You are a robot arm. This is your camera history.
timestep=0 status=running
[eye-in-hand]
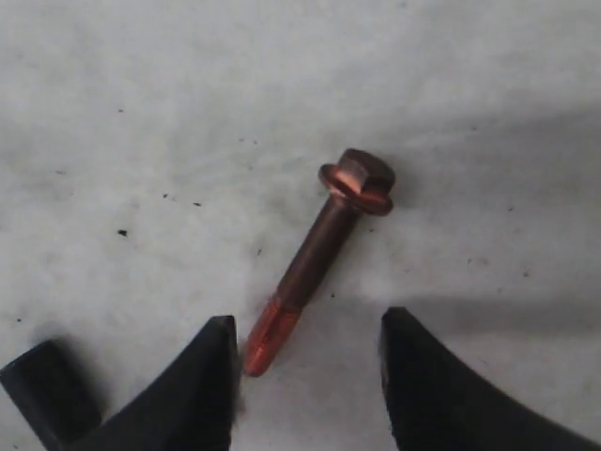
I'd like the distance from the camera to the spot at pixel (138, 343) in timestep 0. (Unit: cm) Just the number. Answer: 14.4
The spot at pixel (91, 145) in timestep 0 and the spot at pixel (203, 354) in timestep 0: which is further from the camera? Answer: spot at pixel (91, 145) in timestep 0
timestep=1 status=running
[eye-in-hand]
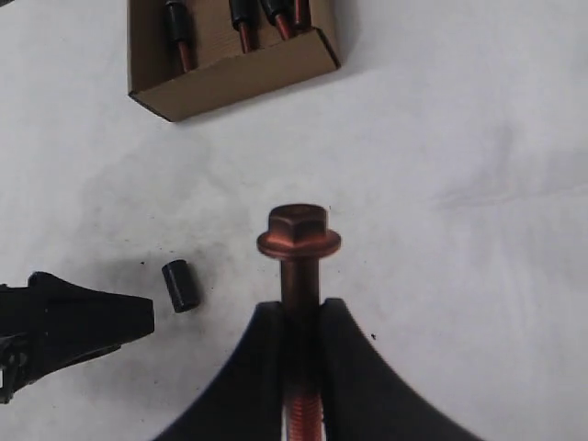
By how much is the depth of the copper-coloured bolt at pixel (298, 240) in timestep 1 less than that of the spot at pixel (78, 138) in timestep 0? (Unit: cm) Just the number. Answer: 3.6
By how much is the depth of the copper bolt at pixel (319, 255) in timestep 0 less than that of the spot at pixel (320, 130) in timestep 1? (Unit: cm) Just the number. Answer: 19.4
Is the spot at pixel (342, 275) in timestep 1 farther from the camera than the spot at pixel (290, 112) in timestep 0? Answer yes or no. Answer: yes
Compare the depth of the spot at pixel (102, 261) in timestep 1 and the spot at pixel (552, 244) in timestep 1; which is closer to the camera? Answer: spot at pixel (552, 244) in timestep 1
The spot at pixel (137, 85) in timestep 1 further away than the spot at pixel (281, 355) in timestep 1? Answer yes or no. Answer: yes
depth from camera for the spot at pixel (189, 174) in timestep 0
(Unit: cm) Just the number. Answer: 12.7
